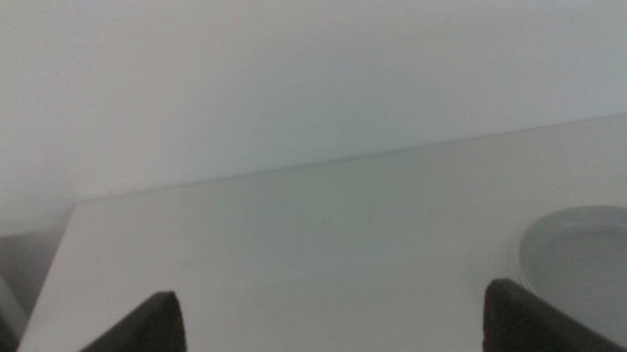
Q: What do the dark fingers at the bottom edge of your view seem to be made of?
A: Dark plastic or rubber.
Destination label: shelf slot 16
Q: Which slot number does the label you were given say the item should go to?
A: Slot 16.
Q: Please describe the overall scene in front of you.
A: A pale, mostly bare tabletop stands against a plain light wall. A round, shallow greyish dish is partly in view at the right edge, and two dark gripper fingers show at the bottom. The picture is dim and a little hazy.
Q: Lateral shift needed to align the end effector with the grey bowl @ (611, 272) (cm)? Round it. Answer in a sentence.
A: The lateral move that lines the hand up with the grey bowl @ (611, 272) is 26 centimetres to the right.
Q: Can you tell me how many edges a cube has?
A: A cube has 12 edges.
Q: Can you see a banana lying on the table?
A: No, there isn't one.
Q: Determine the axial distance between the fingertips and the grey bowl @ (611, 272). Use cm. Round it. Answer in a sentence.
A: The gripper's remaining advance to be level with the grey bowl @ (611, 272) is 29 centimetres.
